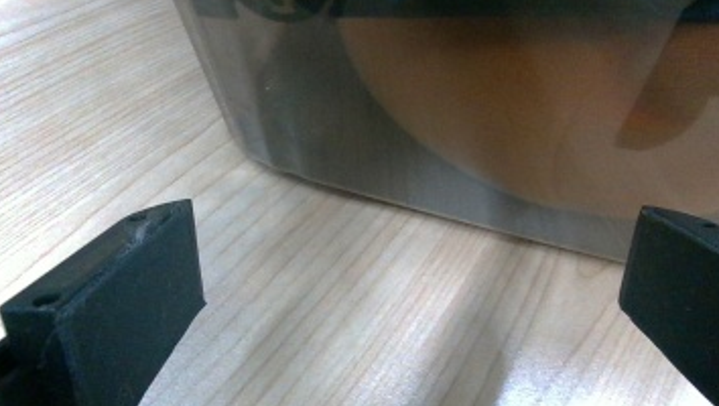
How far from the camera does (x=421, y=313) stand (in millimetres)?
128

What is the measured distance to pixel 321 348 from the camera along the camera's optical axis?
0.12 meters

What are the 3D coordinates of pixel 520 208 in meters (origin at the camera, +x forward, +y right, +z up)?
(0.109, 0.040, -0.001)

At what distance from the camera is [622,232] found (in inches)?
4.14

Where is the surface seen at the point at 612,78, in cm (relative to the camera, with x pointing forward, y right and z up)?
(7.4, 4.3, 2.1)

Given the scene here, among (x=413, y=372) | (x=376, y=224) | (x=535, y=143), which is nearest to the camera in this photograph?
(x=535, y=143)

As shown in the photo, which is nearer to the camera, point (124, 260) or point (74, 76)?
point (124, 260)

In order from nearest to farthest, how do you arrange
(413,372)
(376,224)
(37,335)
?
(37,335)
(413,372)
(376,224)

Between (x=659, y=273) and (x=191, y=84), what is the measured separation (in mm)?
153

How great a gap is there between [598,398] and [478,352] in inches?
1.38

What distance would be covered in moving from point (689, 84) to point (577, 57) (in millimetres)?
19

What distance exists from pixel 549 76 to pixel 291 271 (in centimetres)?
8.7

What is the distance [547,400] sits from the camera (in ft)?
0.39

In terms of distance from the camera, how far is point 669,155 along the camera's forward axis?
8.3 centimetres

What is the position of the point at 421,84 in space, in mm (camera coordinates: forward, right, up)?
(84, 12, 23)

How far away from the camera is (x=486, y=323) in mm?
128

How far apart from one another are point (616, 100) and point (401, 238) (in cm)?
7.6

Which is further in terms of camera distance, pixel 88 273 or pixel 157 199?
pixel 157 199

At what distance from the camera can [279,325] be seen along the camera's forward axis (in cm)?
12.2

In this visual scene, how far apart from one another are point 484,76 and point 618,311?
96mm

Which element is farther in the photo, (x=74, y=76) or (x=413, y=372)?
(x=74, y=76)

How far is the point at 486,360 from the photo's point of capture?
0.12 metres

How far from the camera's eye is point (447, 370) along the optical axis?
0.12 metres
